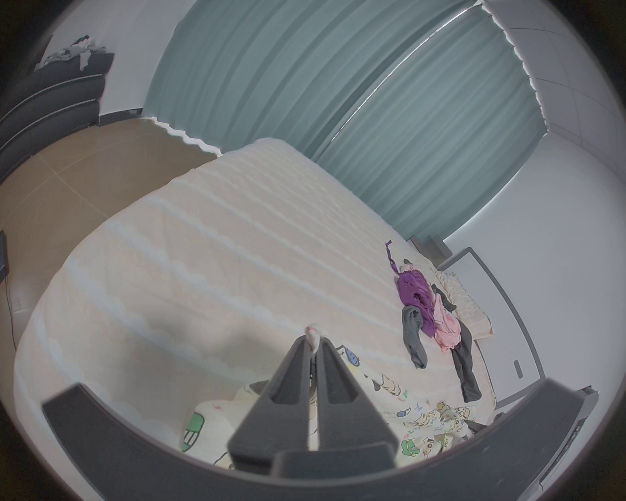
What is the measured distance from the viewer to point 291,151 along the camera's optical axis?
863 millimetres

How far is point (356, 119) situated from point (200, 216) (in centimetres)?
128.6

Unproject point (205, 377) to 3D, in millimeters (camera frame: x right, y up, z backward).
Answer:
(-98, -117, -117)

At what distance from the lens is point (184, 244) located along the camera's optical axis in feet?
0.606

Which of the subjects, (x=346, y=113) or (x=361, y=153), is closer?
(x=346, y=113)

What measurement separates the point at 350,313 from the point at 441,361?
45.5 cm

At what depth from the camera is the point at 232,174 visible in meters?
0.355

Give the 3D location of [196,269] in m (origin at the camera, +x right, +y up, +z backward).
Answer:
(-0.139, -0.022, -0.178)

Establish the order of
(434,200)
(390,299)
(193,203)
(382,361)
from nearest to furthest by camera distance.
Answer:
(193,203) < (382,361) < (390,299) < (434,200)

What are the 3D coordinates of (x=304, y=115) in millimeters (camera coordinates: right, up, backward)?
(-59, 979, -1027)

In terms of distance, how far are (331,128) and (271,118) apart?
0.458 m

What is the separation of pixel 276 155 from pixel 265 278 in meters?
0.611

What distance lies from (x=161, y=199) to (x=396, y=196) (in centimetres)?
163.4

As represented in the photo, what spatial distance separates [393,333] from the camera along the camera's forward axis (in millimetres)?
345

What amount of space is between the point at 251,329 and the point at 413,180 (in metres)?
1.653

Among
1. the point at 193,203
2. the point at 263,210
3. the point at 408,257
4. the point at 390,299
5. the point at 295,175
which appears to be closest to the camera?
the point at 193,203

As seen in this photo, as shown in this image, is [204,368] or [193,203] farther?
[193,203]

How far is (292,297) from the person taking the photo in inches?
9.63

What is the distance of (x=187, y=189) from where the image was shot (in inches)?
9.58

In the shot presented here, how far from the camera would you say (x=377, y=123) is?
40.24 inches

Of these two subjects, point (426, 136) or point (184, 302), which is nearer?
point (184, 302)

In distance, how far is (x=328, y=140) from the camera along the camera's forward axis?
1.109 metres

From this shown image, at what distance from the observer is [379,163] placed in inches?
48.56
